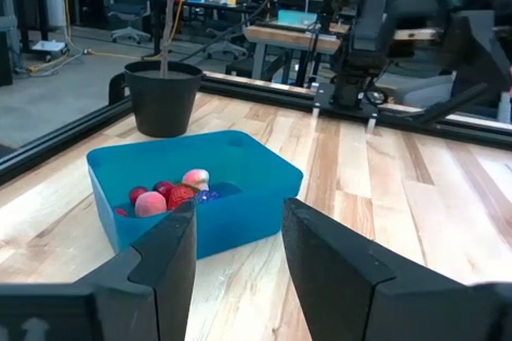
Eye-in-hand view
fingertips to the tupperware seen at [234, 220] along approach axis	18 centimeters
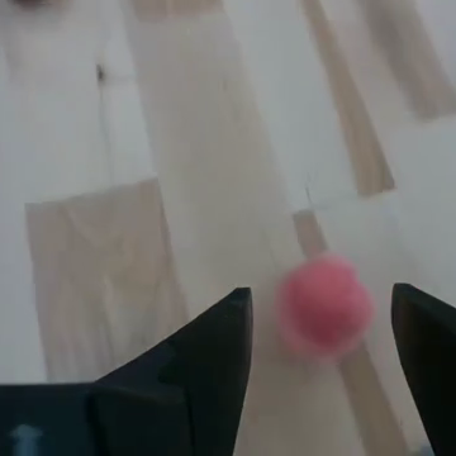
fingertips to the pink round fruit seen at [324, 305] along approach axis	2 centimeters
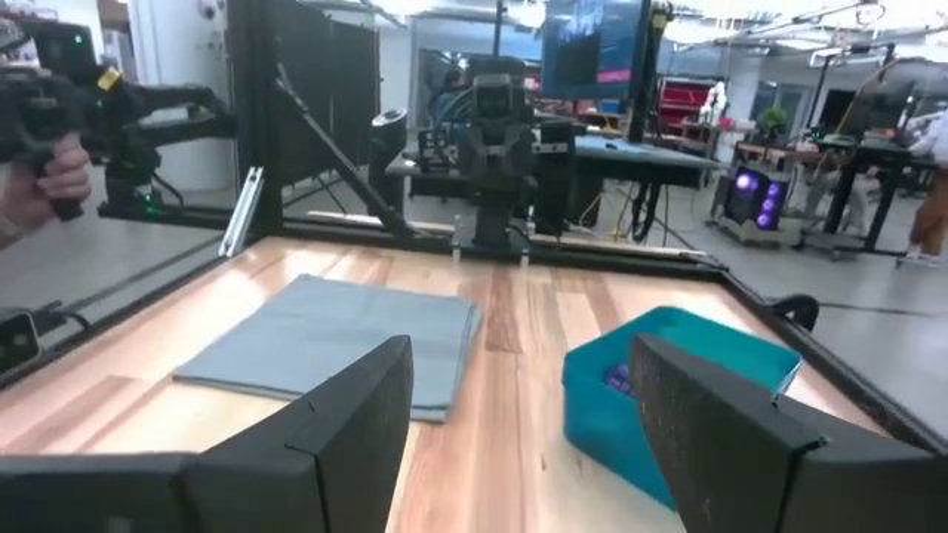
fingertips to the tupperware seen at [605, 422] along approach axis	18 centimeters
